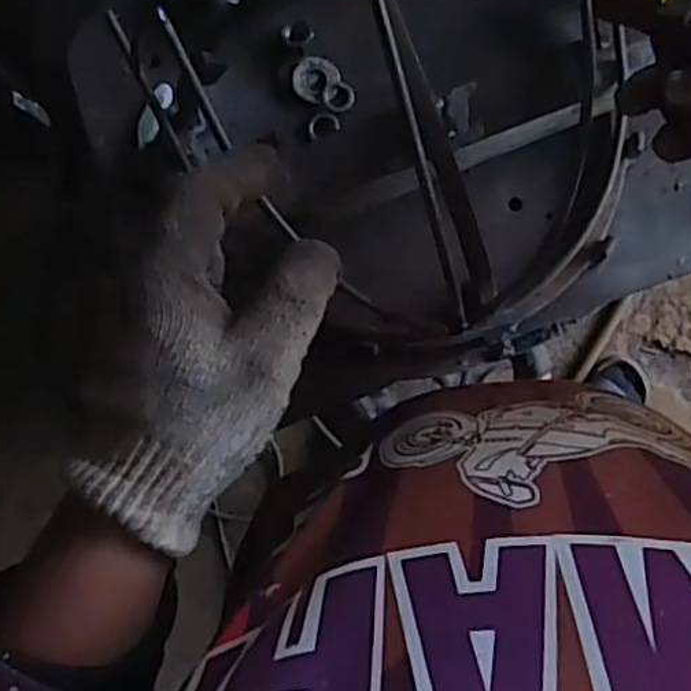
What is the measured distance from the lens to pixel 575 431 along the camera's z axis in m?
0.302

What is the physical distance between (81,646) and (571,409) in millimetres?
204

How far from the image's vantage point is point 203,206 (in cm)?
30.8

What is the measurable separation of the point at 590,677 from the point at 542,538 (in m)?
0.051

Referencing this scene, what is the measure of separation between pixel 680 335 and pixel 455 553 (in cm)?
111.8

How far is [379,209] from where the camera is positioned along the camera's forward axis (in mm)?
415

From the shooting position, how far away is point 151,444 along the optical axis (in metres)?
0.291

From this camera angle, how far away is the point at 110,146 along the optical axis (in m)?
0.463

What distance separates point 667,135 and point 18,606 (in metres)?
0.320

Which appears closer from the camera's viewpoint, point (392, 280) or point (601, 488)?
point (601, 488)

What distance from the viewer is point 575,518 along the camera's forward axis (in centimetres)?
25.7

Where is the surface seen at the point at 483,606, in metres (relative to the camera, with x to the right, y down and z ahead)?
(0.040, 0.075, 0.233)

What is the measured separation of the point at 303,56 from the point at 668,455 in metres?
0.300

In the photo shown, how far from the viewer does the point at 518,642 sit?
219mm

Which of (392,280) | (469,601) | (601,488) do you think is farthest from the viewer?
(392,280)

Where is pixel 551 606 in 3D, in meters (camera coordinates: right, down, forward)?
(0.058, 0.073, 0.228)

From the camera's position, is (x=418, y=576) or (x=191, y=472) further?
(x=191, y=472)

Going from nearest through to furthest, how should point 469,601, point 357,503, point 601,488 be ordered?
1. point 469,601
2. point 601,488
3. point 357,503

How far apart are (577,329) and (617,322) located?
0.064m

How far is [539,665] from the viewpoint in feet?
0.696

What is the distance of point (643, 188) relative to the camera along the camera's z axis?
0.432 metres

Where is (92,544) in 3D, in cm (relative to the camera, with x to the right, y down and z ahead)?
(-9.2, 7.2, 29.7)

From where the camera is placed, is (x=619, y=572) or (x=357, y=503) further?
(x=357, y=503)
